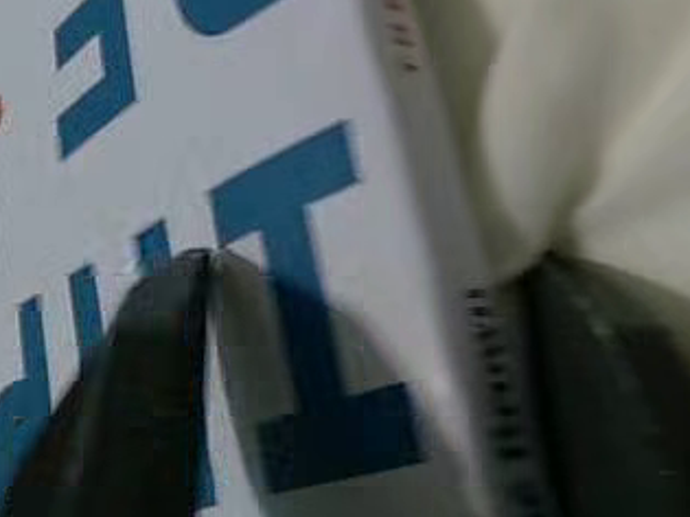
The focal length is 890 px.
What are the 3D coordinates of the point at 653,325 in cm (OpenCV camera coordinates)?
(3.0, 0.6, 8.9)

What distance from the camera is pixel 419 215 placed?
0.096 metres

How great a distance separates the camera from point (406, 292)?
0.097 metres

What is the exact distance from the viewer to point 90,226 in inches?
5.24

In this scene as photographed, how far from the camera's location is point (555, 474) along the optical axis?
0.313 feet

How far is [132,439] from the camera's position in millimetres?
78

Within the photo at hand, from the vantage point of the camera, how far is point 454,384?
94 millimetres

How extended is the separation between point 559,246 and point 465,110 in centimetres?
1.9

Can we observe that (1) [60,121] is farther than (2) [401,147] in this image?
Yes

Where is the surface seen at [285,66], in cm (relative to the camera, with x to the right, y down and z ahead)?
(-0.7, -2.4, 10.6)

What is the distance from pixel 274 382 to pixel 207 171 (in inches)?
1.15

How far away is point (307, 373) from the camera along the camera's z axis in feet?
0.345

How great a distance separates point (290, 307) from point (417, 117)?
0.027 m

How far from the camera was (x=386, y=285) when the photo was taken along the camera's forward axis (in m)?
0.098

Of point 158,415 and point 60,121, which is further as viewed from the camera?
point 60,121
